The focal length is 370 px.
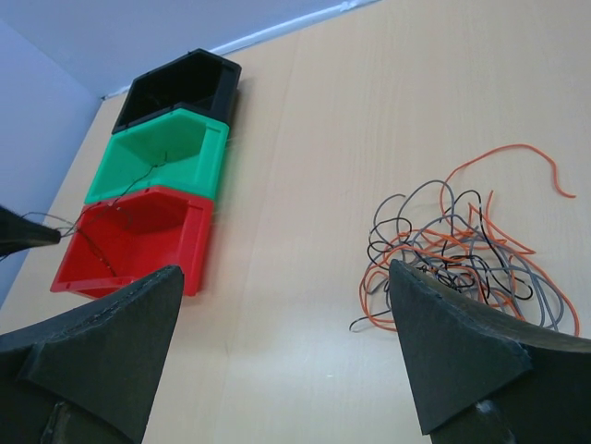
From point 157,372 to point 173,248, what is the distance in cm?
37.7

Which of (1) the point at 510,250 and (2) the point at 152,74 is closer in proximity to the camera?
(1) the point at 510,250

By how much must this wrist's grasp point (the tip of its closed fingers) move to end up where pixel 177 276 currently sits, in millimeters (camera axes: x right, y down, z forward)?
(-42, 1, -6)

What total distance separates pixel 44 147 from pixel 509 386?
90.3 cm

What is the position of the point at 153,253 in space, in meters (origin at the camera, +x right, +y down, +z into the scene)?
(-0.194, 0.040, 0.493)

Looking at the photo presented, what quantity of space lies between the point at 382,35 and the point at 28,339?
517 mm

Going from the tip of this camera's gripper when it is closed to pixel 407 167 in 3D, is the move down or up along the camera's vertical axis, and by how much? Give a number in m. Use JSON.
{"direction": "up", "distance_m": 0.077}

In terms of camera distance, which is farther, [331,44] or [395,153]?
[331,44]

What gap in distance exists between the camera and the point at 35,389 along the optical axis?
66 mm

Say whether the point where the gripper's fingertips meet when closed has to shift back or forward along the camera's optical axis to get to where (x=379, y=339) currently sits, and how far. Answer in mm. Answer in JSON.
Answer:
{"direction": "forward", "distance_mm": 159}

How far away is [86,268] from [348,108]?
0.388m

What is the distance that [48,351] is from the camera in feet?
0.229

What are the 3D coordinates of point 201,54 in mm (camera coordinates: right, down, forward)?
(-141, -251, 534)

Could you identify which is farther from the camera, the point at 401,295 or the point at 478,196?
the point at 478,196

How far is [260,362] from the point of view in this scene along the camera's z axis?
34.8 centimetres

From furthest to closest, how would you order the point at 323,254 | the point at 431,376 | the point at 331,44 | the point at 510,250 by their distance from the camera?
1. the point at 331,44
2. the point at 323,254
3. the point at 510,250
4. the point at 431,376

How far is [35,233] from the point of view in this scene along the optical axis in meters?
0.371

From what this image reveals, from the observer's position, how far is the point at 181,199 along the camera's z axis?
1.421 feet

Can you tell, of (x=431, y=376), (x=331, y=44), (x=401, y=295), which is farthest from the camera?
(x=331, y=44)

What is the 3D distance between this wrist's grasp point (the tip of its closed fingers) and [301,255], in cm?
23.4

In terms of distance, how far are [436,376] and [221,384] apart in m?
0.304

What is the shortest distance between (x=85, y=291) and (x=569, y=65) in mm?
558

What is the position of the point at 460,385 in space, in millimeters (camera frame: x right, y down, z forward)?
(38, 37, 84)

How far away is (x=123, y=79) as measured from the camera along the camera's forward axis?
2.592 ft

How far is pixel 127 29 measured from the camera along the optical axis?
0.672 meters

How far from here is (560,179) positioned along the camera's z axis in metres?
0.298

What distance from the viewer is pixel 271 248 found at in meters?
0.405
